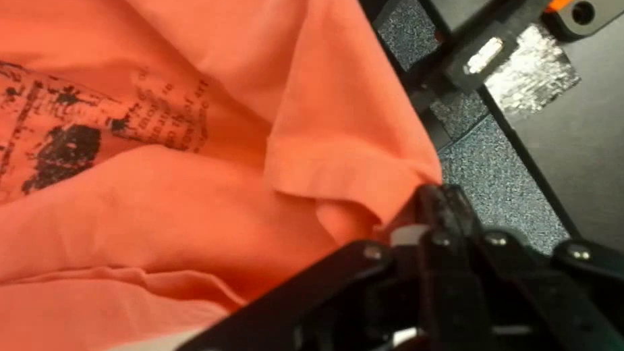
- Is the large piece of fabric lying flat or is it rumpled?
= Rumpled
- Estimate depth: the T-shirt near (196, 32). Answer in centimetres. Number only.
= 21.2
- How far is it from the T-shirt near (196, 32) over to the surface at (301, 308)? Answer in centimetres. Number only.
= 14.8
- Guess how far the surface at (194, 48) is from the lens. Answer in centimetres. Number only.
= 21.3
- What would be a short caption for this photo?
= Gripper pinching an orange printed cloth
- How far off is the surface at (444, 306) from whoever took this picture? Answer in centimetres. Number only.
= 9.4
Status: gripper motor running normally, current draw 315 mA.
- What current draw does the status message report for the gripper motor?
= The reported current draw is 315 mA.
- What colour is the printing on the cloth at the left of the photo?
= The printing on the cloth is black.
